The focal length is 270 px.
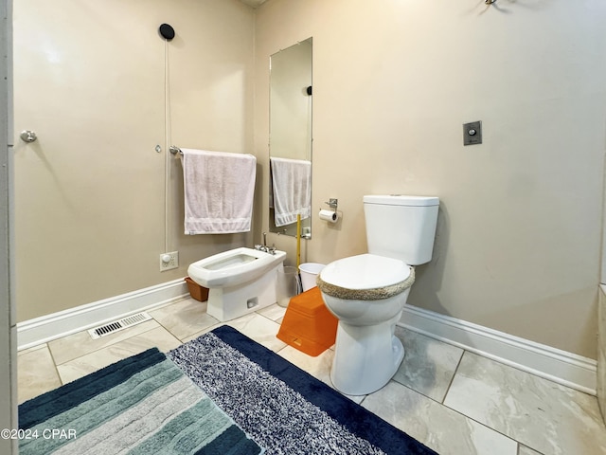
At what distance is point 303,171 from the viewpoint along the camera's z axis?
1997 mm

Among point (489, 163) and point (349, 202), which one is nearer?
point (489, 163)

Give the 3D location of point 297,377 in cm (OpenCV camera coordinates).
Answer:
(-2, 65, 118)

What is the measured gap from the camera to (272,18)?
210 centimetres

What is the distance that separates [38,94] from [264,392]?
1.77 meters

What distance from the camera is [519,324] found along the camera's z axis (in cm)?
127

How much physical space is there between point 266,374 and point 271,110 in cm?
187

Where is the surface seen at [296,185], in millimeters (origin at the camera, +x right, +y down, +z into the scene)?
(-47, -320, 2057)

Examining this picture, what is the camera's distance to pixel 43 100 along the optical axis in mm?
1356

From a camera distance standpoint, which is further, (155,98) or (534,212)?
(155,98)

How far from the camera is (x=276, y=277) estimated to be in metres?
1.94

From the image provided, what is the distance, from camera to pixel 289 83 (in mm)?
2041

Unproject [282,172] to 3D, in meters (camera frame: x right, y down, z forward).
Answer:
(-0.16, -0.44, 2.13)

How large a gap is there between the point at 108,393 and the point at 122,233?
937 millimetres

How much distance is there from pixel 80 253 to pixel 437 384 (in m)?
1.95

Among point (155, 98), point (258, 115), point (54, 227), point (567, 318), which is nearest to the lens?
point (567, 318)

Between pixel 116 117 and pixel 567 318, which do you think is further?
pixel 116 117

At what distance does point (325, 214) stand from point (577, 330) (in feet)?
4.29

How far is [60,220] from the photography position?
4.76 feet

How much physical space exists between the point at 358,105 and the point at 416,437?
5.41ft

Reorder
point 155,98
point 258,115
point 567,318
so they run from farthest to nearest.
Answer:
1. point 258,115
2. point 155,98
3. point 567,318

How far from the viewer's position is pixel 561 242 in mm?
1151

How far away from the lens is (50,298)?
145cm
